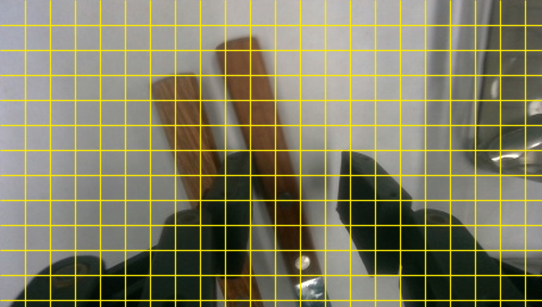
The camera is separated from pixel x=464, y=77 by 12.0 centimeters.
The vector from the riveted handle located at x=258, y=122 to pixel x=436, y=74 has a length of 7.9 centimeters.
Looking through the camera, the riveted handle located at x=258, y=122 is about 10.7 centimeters away.
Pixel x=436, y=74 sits 11.8 centimeters from the camera.
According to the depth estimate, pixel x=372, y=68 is 11.5 centimeters from the camera.
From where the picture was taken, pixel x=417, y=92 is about 11.8 centimeters away.
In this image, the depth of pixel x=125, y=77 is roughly 10.4 centimeters.
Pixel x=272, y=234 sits 11.9 centimeters from the camera.
